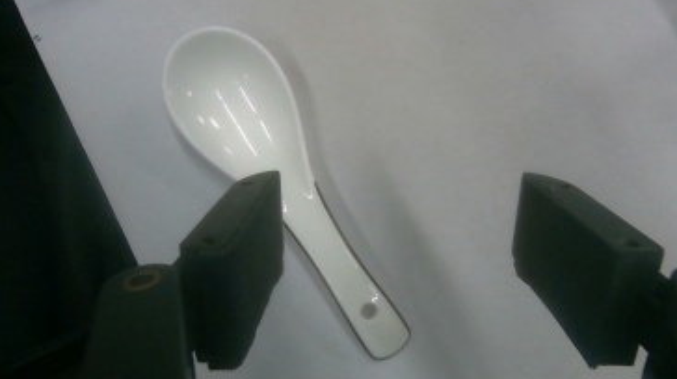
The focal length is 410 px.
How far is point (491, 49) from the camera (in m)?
0.169
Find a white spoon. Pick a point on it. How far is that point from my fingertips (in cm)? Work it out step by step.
Where the fingertips would meet: at (393, 202), depth ≈ 11.2 cm
White spoon: at (229, 99), depth ≈ 14.6 cm
Forward = object depth - fingertip depth = 14.6 - 11.2 = 3.4 cm
Right of the fingertips ≈ -5.7 cm
Down from the fingertips ≈ -3.5 cm
Total distance = √(forward² + right² + down²) = √(3.4² + (-5.7)² + (-3.5)²) = 7.5 cm
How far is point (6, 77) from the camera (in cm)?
18.2
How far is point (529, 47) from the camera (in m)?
0.170
